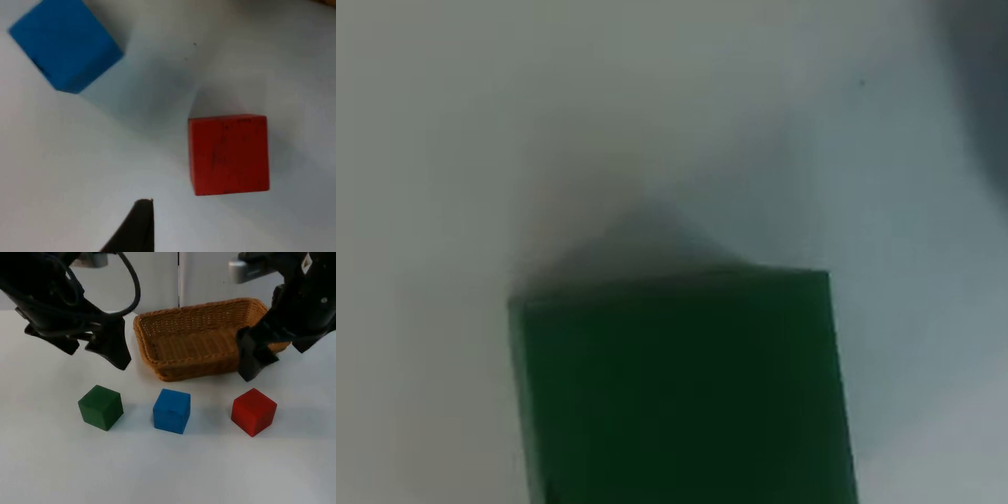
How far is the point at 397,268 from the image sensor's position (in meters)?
0.258

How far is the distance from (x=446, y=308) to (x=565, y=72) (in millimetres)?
51

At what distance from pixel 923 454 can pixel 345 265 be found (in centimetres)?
11.8

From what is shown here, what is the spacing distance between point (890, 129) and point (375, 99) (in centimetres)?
10.1

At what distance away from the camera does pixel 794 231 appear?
27.0 centimetres

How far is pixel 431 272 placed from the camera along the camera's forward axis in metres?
0.259

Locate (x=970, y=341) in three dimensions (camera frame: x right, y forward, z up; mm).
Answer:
(59, 275, -18)

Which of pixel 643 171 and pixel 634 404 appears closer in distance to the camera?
pixel 634 404

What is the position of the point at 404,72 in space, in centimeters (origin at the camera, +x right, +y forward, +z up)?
(-5.1, 25.9, 3.4)

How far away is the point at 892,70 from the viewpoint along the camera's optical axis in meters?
0.274

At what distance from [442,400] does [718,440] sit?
0.066m

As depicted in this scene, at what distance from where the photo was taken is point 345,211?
10.11 inches

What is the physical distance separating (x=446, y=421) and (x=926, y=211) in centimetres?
10.2

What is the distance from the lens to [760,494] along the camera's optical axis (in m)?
0.216

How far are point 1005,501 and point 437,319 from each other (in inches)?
4.60

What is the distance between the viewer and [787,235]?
0.270m

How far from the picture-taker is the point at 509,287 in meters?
0.261

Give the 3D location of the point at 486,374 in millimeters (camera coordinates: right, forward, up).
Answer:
(-35, 260, -23)

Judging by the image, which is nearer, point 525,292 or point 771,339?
point 771,339

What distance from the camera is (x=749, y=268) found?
26.8cm
